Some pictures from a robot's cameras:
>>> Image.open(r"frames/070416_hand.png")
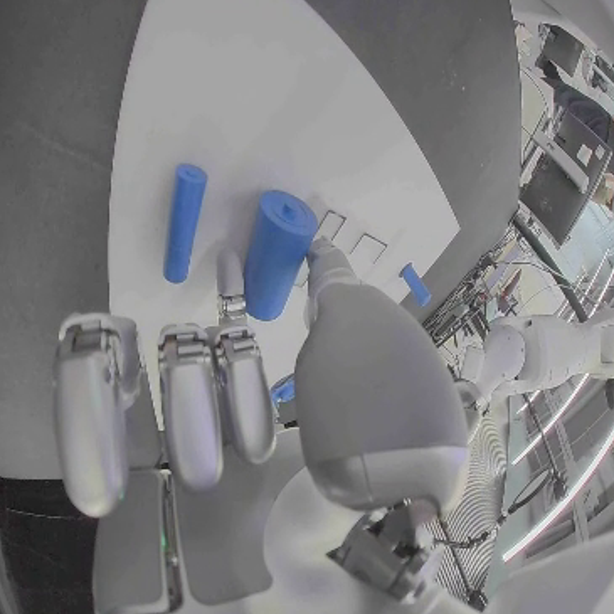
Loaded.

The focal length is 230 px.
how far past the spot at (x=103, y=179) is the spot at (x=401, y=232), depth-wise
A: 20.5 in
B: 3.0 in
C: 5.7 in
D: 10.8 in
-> C
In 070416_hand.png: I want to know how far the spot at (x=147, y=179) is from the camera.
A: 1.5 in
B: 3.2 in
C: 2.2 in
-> B
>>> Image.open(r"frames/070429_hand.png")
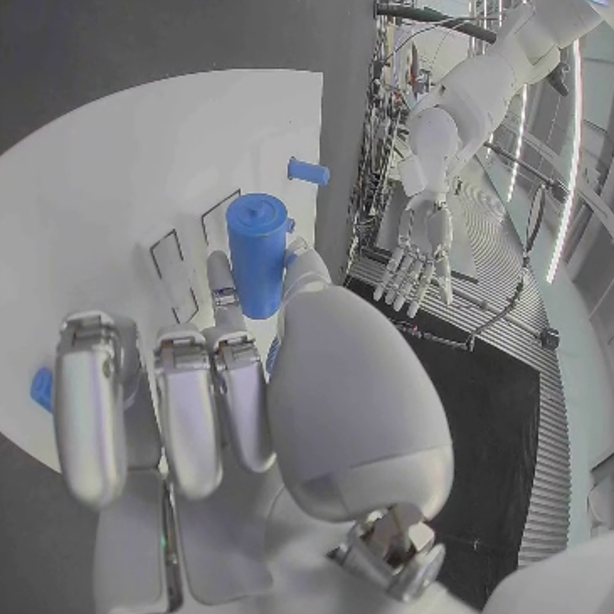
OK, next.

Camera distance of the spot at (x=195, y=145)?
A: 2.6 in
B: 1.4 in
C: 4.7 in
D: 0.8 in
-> C
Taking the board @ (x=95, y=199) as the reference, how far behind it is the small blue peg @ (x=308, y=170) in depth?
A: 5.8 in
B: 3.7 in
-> A
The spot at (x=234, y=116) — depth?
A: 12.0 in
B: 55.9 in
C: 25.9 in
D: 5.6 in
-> D
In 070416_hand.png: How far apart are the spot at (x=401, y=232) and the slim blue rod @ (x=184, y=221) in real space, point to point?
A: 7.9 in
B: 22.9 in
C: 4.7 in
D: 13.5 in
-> A
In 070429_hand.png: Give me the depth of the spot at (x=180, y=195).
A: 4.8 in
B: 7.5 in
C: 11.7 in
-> A
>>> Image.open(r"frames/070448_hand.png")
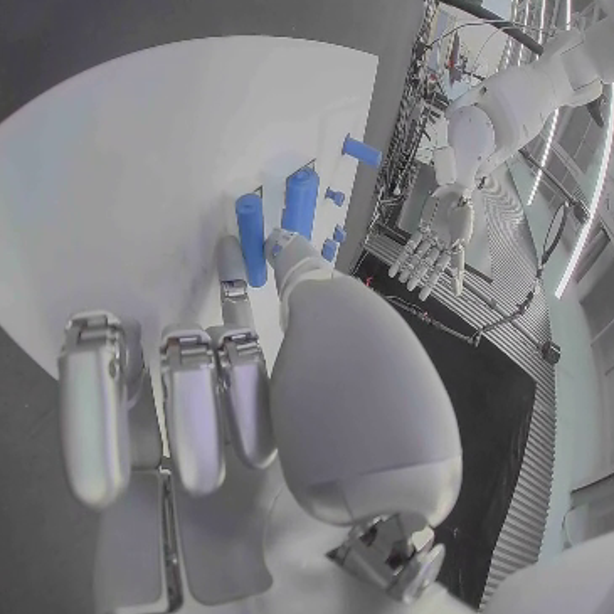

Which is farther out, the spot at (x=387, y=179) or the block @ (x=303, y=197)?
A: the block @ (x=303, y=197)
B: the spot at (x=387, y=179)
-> B
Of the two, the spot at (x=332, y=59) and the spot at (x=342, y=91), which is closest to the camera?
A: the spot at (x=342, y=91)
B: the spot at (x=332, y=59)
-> B
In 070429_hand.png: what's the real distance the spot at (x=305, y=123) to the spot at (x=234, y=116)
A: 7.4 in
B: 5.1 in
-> B
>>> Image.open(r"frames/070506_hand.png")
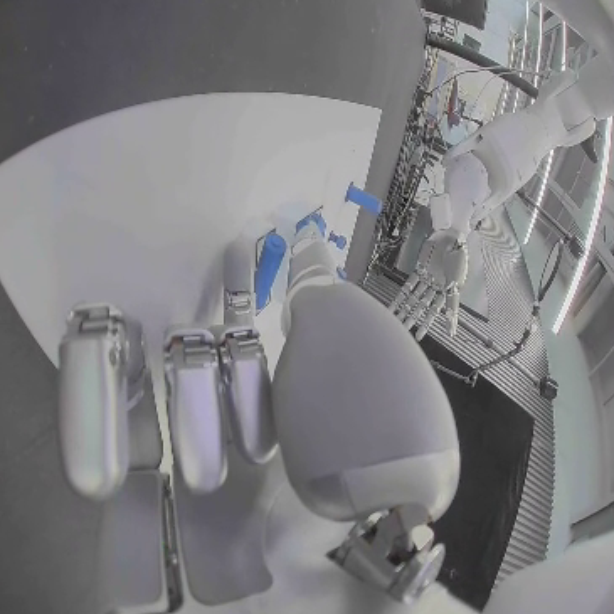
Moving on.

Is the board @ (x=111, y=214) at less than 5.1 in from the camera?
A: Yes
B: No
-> A
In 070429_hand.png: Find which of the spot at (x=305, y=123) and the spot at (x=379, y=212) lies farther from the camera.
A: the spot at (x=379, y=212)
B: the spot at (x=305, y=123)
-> A
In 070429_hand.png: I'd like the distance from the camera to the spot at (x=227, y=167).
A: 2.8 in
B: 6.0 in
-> B
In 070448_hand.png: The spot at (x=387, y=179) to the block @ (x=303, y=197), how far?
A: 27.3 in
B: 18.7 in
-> A
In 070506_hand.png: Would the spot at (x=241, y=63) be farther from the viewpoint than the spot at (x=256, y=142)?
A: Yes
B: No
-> B
